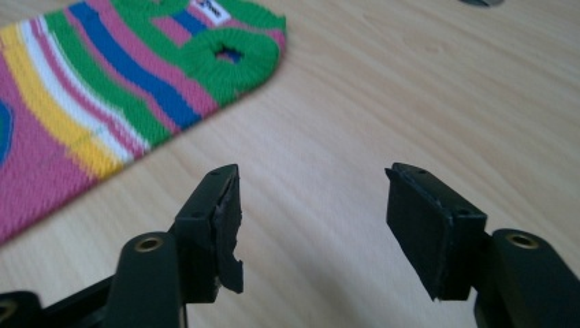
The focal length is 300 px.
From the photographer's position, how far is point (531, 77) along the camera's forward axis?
0.21m

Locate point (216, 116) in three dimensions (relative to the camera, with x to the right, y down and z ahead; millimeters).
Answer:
(-46, -30, 188)

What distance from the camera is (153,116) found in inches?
7.18

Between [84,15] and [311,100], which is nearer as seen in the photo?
[311,100]

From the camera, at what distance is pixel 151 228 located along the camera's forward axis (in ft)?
0.49

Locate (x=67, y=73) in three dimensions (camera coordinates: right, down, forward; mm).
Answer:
(-149, -61, 198)

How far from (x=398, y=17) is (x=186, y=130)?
19.0cm

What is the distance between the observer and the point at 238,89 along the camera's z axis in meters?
0.20

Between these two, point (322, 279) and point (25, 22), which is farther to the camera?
point (25, 22)

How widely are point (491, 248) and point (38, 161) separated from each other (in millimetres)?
208

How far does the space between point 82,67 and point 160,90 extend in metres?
0.06

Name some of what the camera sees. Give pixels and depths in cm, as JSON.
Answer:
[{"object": "sweater", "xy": [103, 103], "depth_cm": 18.6}]

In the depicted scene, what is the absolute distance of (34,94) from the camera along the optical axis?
18.7 centimetres

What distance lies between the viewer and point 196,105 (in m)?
0.19

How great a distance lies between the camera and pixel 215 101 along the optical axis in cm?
19.0

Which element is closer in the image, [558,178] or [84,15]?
[558,178]

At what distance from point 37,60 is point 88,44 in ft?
0.11

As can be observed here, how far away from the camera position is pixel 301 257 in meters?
0.14
